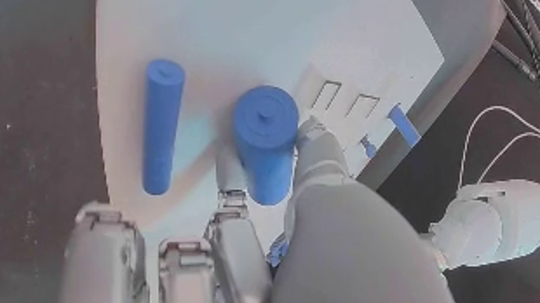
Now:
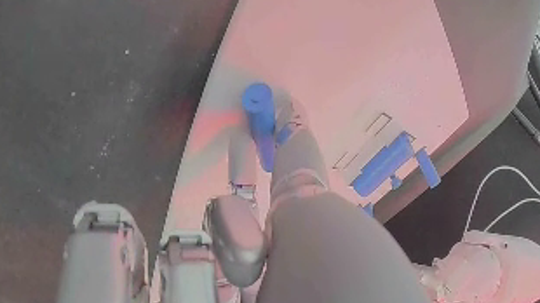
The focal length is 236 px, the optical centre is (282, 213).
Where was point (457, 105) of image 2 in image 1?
[429, 53]
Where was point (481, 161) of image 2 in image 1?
[465, 104]
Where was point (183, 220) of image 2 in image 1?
hidden
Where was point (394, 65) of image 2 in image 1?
[333, 20]
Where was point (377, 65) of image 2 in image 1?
[308, 25]
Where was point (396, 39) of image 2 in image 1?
out of view
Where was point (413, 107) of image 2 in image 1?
[374, 64]
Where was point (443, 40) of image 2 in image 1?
out of view
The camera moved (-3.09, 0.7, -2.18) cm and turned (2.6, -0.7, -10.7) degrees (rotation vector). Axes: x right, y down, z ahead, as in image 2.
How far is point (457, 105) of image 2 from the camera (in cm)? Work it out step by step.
Match in image 1: (429, 53)
Lens distortion: too large to triangulate
Depth ~ 23.4 cm
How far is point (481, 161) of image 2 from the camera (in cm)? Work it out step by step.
Match in image 1: (465, 104)
Lens distortion: too large to triangulate
Depth ~ 58.2 cm
